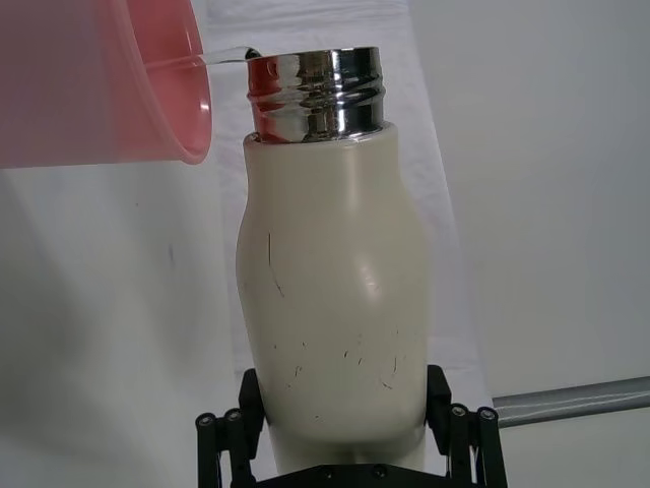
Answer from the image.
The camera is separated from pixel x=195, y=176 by 40 cm.
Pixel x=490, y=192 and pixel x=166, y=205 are 53 cm apart.
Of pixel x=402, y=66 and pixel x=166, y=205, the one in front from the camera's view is pixel x=166, y=205.
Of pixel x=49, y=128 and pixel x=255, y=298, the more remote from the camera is pixel x=255, y=298.
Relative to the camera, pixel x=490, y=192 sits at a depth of 66 cm.
